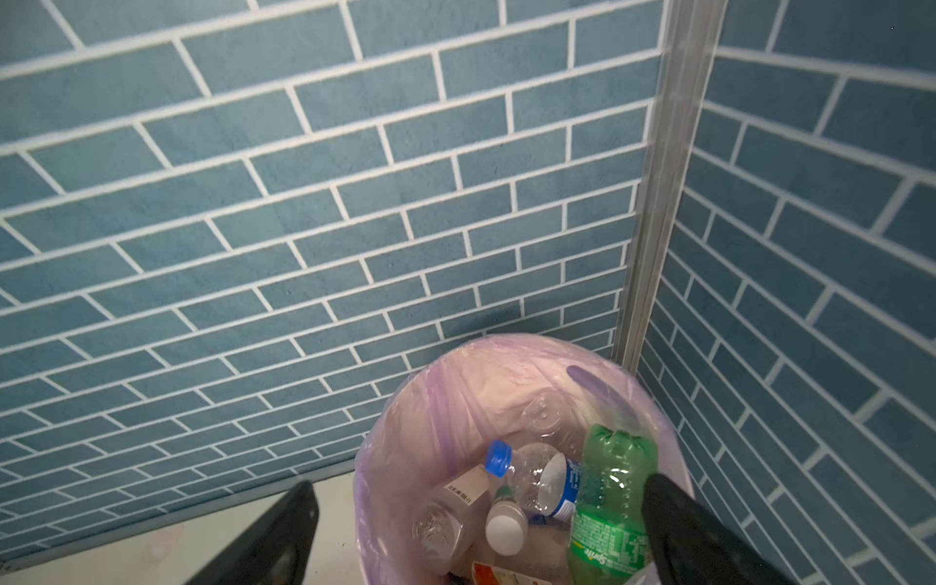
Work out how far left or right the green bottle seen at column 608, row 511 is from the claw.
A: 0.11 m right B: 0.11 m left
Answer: A
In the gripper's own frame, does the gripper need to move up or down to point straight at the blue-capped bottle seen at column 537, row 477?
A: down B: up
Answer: A
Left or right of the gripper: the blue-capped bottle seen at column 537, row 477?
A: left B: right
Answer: B
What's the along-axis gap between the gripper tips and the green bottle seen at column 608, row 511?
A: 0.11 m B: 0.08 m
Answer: A
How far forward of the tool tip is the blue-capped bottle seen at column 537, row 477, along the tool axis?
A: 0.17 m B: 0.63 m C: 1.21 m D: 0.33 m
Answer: A
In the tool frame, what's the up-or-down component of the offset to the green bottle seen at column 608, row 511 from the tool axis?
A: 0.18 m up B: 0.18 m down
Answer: B
